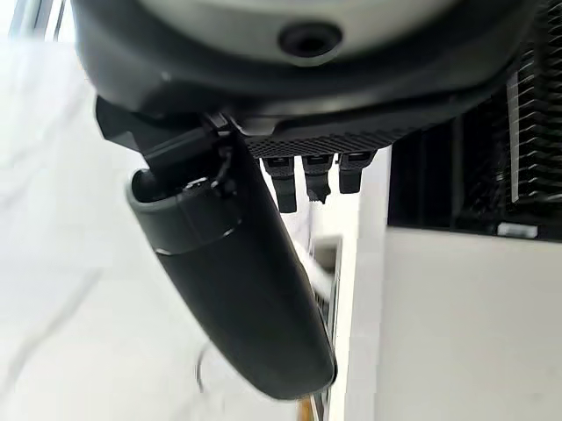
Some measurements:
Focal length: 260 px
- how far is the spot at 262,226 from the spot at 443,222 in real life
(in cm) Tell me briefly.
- About 38.3 cm, straight-line.
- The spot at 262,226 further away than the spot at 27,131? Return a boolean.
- False
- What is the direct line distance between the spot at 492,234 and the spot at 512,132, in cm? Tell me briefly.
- It comes to 15.9 cm.
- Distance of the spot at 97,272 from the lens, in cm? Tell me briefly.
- The camera is 66.3 cm from the spot at 97,272.
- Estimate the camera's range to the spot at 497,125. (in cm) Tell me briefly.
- 39.3 cm or so.
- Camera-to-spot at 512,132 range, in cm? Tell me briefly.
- Looks like 39.1 cm.
